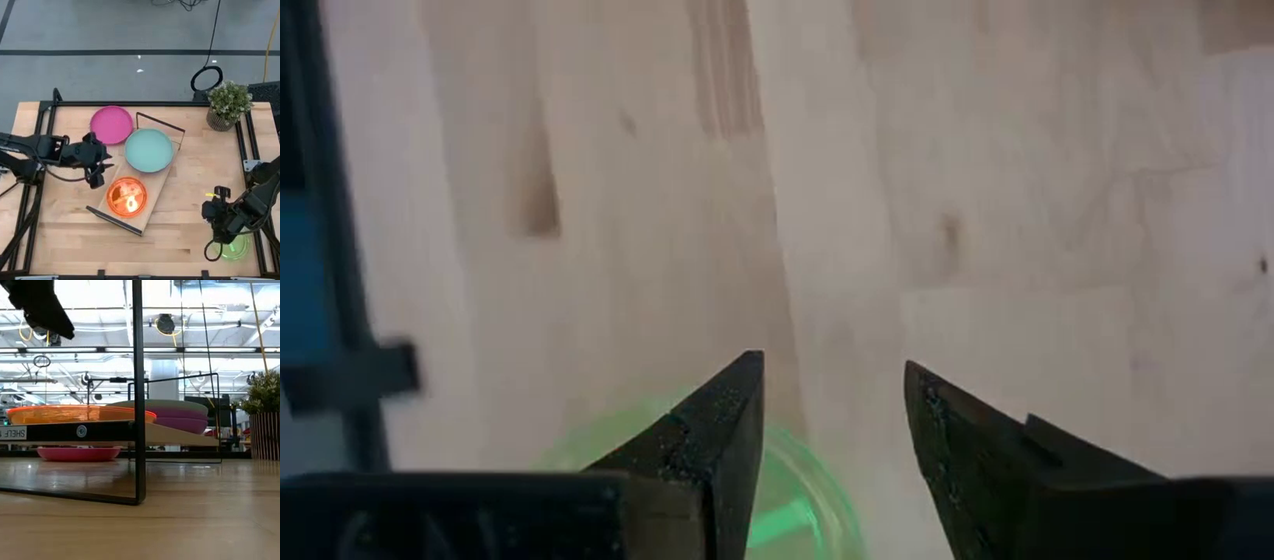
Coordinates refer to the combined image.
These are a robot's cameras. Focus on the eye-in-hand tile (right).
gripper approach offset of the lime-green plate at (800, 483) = 3.3in
